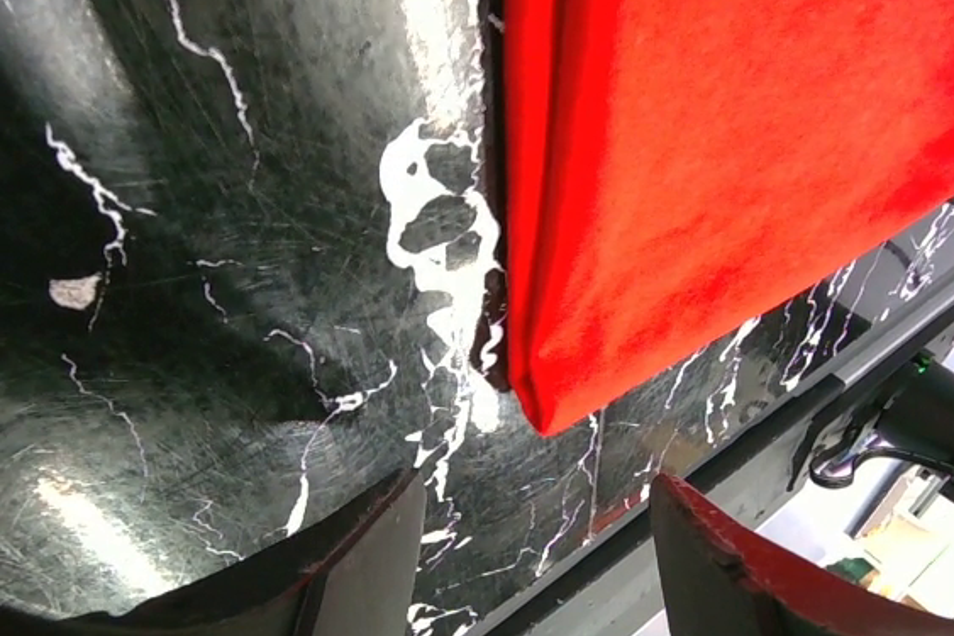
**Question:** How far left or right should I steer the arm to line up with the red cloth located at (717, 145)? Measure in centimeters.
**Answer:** 4.2 right

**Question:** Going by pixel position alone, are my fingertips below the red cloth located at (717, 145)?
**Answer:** yes

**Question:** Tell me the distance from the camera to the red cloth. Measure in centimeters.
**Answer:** 15.4

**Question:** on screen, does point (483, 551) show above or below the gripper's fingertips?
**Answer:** below

